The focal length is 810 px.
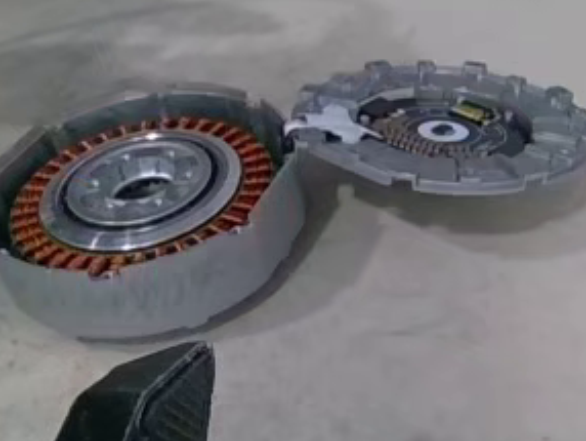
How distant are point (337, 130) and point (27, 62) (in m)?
0.16

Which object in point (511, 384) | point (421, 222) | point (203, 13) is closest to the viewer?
point (511, 384)

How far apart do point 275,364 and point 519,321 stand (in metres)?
0.05

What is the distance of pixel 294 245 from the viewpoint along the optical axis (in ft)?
0.65

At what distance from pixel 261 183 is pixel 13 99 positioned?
13.3 cm

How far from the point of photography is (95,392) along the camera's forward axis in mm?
81

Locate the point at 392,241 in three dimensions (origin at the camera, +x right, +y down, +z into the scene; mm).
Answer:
(24, 5, 196)

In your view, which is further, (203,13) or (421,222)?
(203,13)

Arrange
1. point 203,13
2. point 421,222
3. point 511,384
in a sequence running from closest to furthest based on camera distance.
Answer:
point 511,384
point 421,222
point 203,13

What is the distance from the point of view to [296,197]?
0.626 feet

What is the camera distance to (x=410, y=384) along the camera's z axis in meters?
0.16

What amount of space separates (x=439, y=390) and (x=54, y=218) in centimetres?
9.0

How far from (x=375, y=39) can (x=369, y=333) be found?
5.31 inches

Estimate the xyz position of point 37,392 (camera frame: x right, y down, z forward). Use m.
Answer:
(-0.053, 0.036, 0.170)

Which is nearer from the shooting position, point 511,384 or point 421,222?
point 511,384

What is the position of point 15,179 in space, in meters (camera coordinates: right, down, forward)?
(-0.065, -0.009, 0.197)

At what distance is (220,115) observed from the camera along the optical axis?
0.683 ft

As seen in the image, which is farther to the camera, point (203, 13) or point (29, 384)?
point (203, 13)

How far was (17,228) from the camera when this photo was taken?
0.18 metres

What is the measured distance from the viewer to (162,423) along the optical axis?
0.254 feet

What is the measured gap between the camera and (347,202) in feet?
0.69

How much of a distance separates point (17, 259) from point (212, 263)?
1.59 inches

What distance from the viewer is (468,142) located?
0.627 feet
